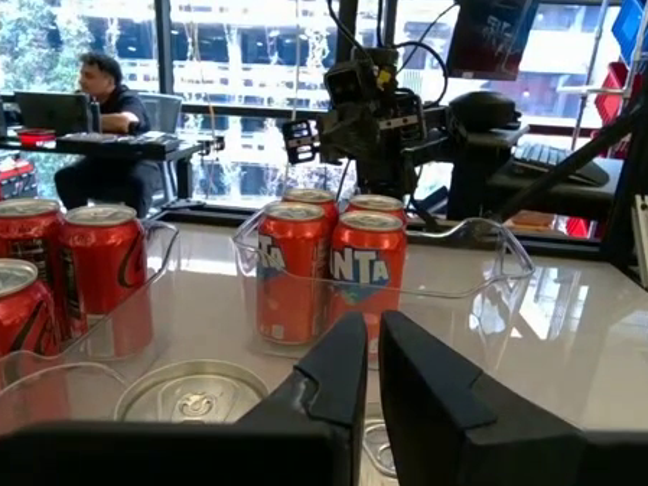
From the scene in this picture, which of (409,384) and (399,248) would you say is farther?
(399,248)

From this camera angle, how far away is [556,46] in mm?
3374

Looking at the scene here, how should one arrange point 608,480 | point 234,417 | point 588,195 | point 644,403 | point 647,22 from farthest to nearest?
1. point 647,22
2. point 588,195
3. point 644,403
4. point 234,417
5. point 608,480

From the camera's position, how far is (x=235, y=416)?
348 mm

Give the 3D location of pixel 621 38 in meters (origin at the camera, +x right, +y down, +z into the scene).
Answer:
(1.459, -1.006, 2.325)

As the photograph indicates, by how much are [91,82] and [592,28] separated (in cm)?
327.0

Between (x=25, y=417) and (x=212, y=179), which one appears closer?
(x=25, y=417)

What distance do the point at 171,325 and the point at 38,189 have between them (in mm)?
3751

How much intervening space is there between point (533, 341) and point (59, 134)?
97.11 inches

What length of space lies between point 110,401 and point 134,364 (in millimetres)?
51

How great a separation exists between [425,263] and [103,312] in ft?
1.47

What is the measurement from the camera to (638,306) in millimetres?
584

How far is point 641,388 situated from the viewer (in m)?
0.41

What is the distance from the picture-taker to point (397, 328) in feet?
0.31

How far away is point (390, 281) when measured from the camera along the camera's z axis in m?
0.41

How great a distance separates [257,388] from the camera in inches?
14.96

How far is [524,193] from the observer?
0.80 meters

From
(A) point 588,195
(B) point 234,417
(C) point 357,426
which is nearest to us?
(C) point 357,426

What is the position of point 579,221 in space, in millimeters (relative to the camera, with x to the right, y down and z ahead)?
(513, -43, 945)

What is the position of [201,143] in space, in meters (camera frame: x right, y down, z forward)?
(-0.636, -0.514, 2.416)

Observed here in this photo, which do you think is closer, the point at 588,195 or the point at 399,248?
the point at 399,248

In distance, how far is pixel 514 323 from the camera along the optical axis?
1.705 feet

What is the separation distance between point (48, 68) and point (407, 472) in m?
3.77
